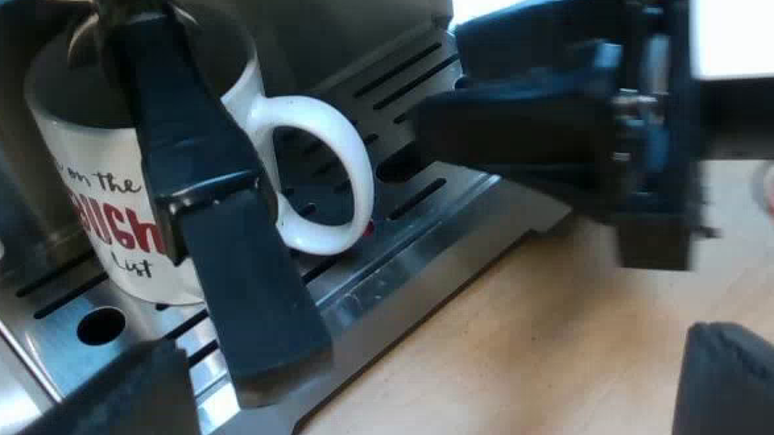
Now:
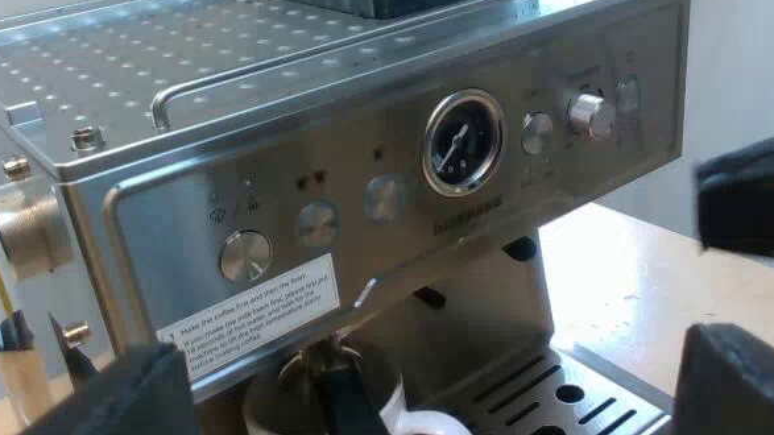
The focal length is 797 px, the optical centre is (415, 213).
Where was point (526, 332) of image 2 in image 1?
[421, 13]
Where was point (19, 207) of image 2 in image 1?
out of view
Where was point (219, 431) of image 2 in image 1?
[1, 126]
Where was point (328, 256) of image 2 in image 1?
out of view
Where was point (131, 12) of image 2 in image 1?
out of view
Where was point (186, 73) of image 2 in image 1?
out of view
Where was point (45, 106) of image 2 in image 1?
out of view
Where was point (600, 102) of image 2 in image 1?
out of view
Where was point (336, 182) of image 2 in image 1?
out of view
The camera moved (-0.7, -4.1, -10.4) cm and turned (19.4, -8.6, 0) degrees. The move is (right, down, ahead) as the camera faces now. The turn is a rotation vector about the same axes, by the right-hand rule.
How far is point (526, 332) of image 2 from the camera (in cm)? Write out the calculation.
In image 1: (421, 13)
Lens distortion: small
Without the rotation = (421, 13) rotated by (-19.4, 8.6, 0) degrees = (541, 287)
Parallax in y = 287 - 332 = -45 px
Pixels from centre = 287 - 213 = 74 px
Depth = (focal length * move down - pixels from centre * move ahead) / parallax = (797 * (-4.1) - 74 * (-10.4)) / (-45) = (-3267.7 - (-769.6)) / (-45) = -2498.1 / (-45) = 55.5 cm
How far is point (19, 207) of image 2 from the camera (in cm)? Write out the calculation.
In image 1: out of view, so can't triangulate
Depth by eye ≈ 29.6 cm
